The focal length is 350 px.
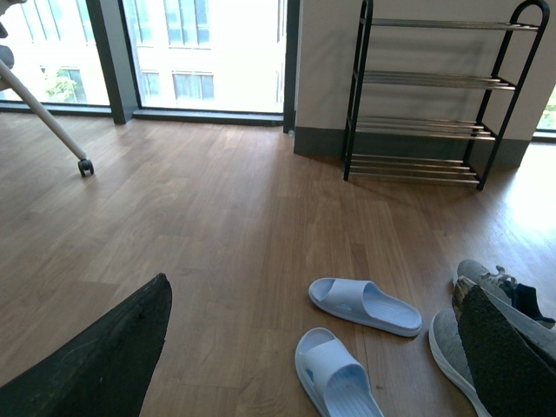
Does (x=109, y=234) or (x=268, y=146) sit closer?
(x=109, y=234)

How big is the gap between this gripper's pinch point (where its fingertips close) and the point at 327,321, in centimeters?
63.6

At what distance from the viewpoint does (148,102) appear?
200.5 centimetres

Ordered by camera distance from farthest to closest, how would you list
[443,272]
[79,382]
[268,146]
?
[268,146] > [443,272] > [79,382]

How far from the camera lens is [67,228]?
981 mm

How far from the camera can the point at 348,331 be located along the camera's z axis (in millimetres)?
682

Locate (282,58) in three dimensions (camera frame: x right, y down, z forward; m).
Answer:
(0.024, -0.799, 1.782)

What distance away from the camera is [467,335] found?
0.293ft

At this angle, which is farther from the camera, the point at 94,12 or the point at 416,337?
the point at 94,12

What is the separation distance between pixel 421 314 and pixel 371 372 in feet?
0.608

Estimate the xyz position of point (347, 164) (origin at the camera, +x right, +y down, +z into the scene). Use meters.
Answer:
(0.241, -0.171, 1.214)

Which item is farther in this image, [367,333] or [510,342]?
[367,333]

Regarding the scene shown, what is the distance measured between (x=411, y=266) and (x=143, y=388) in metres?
0.832

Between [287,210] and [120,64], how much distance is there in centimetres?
126.4

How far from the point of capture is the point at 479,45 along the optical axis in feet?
3.726

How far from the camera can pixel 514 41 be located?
1116mm

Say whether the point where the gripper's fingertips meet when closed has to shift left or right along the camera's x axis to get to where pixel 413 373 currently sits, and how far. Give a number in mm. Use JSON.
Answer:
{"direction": "right", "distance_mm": 233}

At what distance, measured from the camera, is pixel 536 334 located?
0.074 metres

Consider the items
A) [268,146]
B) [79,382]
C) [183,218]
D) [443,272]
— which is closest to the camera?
[79,382]

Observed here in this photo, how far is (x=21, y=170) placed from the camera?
1303 millimetres

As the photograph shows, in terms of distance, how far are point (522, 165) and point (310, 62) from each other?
2.965 feet

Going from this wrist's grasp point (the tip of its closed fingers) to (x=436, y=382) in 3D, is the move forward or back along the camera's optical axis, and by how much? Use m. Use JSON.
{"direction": "forward", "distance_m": 0.492}

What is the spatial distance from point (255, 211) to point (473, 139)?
84.1 centimetres

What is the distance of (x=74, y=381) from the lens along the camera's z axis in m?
0.061

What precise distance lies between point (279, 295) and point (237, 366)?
18.4 centimetres

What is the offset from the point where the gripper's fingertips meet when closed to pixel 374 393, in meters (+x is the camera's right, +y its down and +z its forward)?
(0.153, 0.279, 0.475)

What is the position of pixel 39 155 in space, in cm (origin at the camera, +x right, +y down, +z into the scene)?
(-98.8, -24.2, 142.2)
